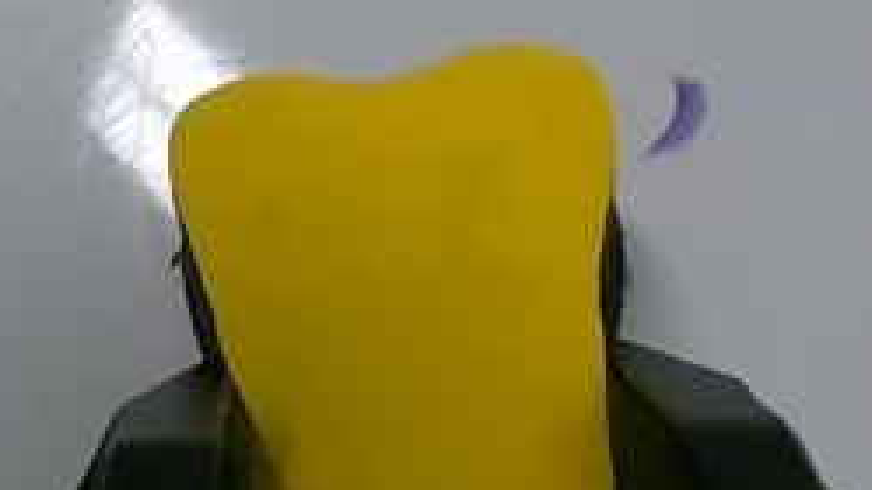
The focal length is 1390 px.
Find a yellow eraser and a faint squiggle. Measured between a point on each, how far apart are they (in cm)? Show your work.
Yellow eraser: at (414, 351), depth ≈ 9.4 cm
Faint squiggle: at (134, 71), depth ≈ 13.1 cm
Difference in the image plane ≈ 3.3 cm
Depth difference = 13.1 − 9.4 = 3.7 cm
Distance = √(difference in the image plane² + depth difference²) = √(3.3² + 3.7²) = 5.0 cm
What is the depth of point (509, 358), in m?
0.094
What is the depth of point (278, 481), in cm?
9.2
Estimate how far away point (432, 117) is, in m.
0.104
